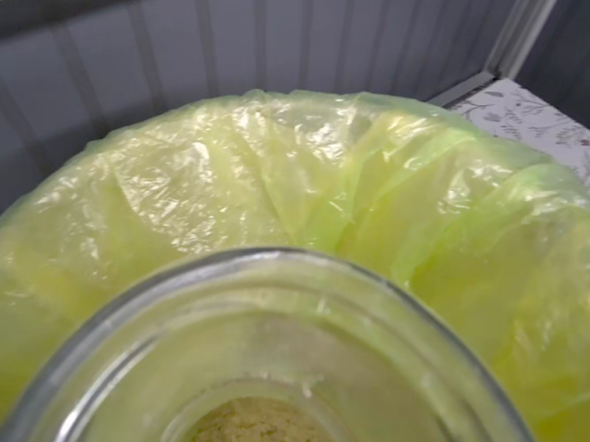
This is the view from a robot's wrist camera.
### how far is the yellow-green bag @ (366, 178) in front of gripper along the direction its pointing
Approximately 120 millimetres

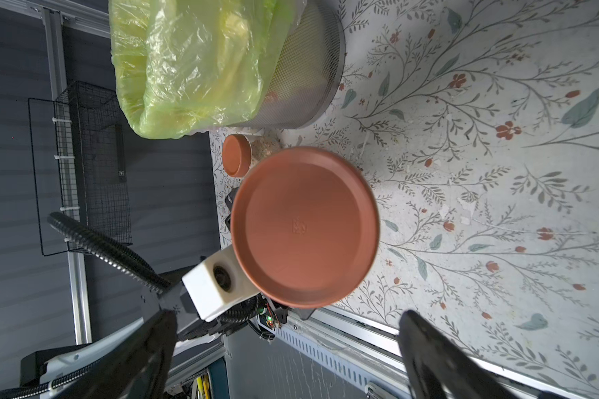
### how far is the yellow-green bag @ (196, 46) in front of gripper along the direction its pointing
Approximately 167 millimetres

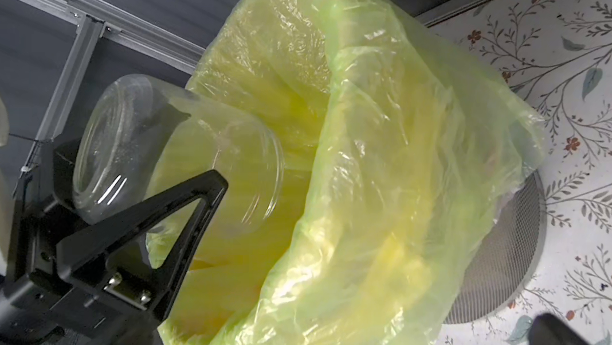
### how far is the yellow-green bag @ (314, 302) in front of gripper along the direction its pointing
Approximately 62 millimetres

